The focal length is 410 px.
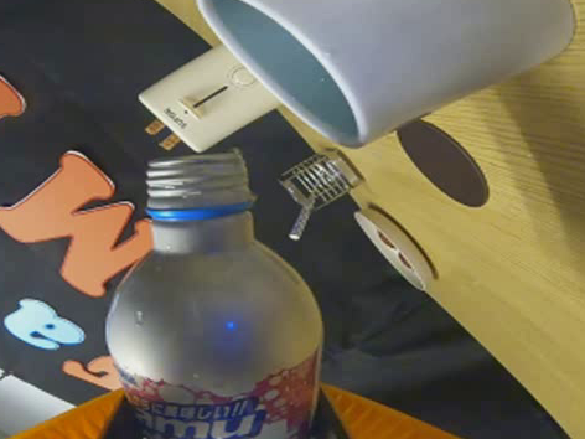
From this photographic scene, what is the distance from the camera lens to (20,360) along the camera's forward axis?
950mm

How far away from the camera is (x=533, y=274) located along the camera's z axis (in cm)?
26.9

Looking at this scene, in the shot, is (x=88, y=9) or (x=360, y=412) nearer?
(x=360, y=412)

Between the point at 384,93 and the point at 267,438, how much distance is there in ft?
0.350

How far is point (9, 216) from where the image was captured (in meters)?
0.775

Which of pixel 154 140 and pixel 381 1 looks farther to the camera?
pixel 154 140

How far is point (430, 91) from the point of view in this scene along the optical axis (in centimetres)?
8.4

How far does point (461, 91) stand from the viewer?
0.090 metres

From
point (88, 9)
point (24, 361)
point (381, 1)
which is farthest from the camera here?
point (24, 361)

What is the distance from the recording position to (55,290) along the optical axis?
893mm

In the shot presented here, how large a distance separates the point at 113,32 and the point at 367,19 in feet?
2.667

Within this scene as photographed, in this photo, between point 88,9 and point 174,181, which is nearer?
point 174,181

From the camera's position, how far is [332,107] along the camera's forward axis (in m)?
0.125

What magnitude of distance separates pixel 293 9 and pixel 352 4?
0.039 feet

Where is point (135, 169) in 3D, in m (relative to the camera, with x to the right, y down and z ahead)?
(-0.335, -0.130, 0.830)

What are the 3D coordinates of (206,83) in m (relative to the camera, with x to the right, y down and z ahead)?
(-0.098, -0.192, 0.464)

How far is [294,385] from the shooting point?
0.102 meters

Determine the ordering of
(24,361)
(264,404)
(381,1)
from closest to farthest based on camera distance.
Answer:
(381,1)
(264,404)
(24,361)

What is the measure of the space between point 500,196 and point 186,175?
21.8 centimetres

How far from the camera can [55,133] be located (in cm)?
73.7

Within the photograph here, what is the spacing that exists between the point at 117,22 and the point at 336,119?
0.779 meters

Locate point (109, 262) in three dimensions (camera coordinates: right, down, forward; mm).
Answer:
(-440, 116, 907)

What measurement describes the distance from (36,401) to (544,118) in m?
1.778
